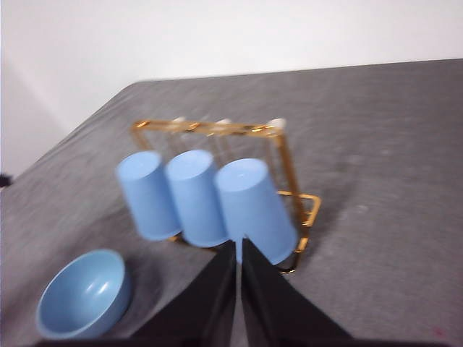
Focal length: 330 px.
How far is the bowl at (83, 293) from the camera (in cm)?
45.7
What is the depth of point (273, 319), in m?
0.07
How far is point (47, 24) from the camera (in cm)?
108.5
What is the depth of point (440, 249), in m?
0.37
